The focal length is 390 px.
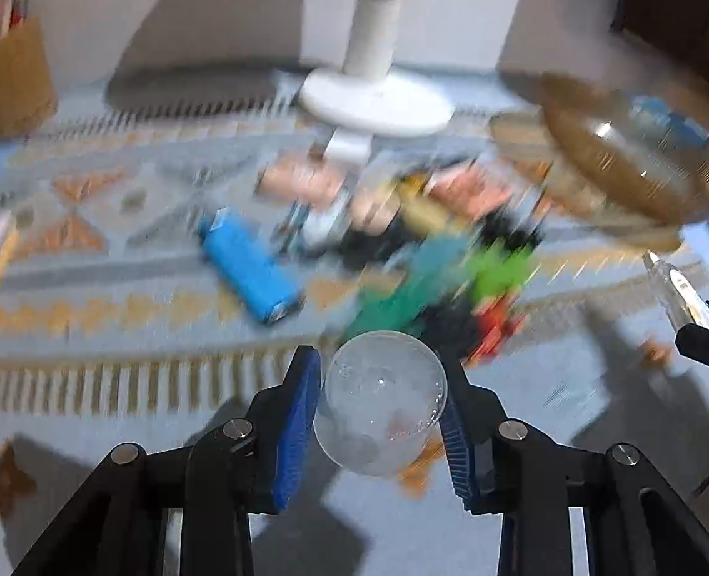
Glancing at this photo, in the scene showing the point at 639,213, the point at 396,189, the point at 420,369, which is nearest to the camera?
the point at 420,369

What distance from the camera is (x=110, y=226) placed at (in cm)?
21.9

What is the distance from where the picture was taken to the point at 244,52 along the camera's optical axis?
375 millimetres

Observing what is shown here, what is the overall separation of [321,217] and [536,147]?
0.968ft

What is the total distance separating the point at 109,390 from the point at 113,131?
0.262 meters

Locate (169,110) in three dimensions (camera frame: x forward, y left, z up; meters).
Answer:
(0.320, 0.186, 0.172)

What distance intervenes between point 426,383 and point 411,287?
88 millimetres

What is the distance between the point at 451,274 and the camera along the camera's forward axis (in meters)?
0.215

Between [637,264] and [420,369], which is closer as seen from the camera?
[420,369]

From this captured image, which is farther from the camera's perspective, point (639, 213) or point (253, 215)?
point (639, 213)

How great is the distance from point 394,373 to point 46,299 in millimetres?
207

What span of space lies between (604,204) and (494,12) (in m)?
0.291

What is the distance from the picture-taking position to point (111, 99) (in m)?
0.327

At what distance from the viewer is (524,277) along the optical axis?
22.6cm

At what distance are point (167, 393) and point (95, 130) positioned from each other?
0.288m

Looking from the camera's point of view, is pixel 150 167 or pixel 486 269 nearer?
pixel 486 269

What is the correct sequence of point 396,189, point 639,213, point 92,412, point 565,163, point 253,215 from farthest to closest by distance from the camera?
point 565,163, point 639,213, point 396,189, point 253,215, point 92,412

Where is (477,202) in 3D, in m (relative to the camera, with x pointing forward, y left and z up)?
(0.255, -0.086, 0.059)

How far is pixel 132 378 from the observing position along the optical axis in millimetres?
162

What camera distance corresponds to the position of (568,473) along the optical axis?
0.065 m

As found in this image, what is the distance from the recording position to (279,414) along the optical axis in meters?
0.087

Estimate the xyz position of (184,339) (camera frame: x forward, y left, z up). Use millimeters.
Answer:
(180, 86, -27)

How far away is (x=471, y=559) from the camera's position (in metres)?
0.131
